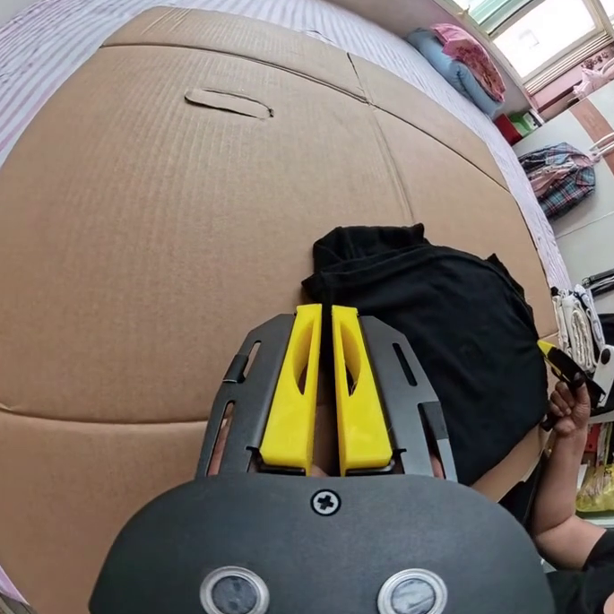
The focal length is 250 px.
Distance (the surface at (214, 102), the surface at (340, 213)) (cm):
31
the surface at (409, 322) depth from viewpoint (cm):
38
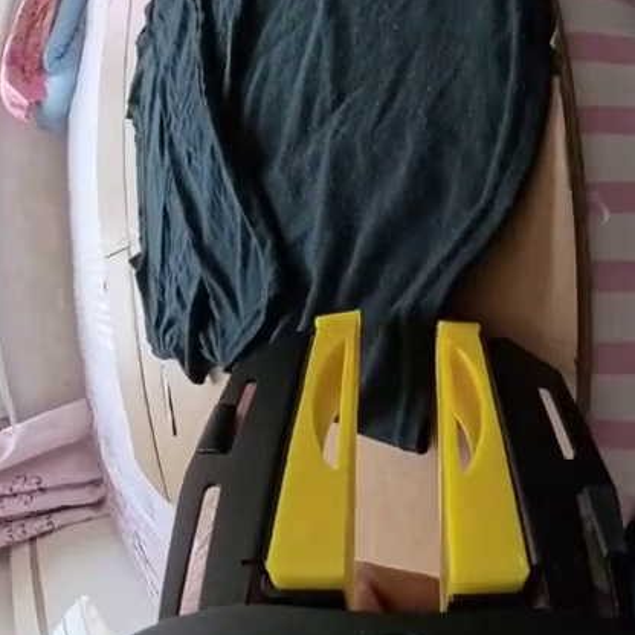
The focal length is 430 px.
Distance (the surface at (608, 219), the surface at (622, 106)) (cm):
7
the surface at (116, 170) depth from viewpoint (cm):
116
